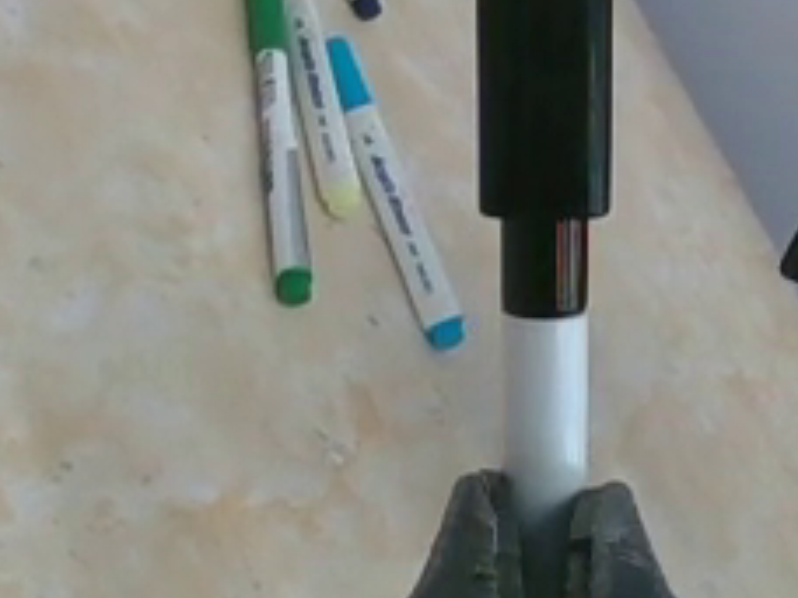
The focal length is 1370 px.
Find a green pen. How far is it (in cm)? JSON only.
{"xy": [267, 1], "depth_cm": 46.3}
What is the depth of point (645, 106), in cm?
74.4
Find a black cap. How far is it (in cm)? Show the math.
Pixel: (540, 22)
Edge pixels: (477, 97), (610, 97)
Apparent size = 610 - 477 = 133 px
Actual size ~ 1.3 cm
Distance from the camera = focal length * actual size / apparent size = 1370 * 1.3 / 133 = 13.4 cm
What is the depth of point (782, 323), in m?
0.74
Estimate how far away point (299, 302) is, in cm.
40.3
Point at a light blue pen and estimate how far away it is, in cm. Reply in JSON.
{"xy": [414, 257], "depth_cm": 45.8}
